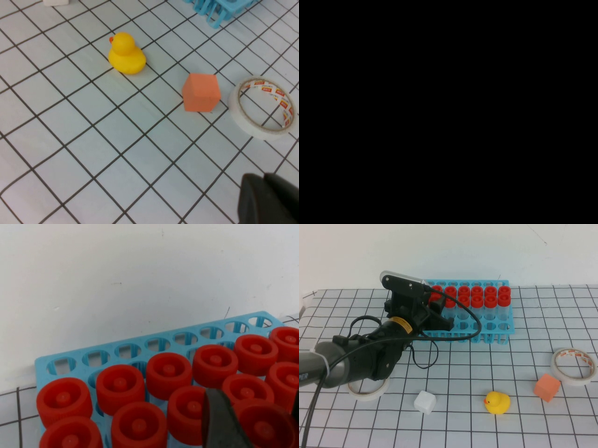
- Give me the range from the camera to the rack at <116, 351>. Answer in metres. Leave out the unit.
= 0.30
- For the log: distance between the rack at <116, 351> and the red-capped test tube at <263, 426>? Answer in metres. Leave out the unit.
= 0.19
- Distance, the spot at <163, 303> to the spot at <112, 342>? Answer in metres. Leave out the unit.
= 0.08
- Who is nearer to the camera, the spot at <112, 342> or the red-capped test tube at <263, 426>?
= red-capped test tube at <263, 426>
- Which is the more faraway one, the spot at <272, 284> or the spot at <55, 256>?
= spot at <272, 284>
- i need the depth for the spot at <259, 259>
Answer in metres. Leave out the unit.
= 0.37
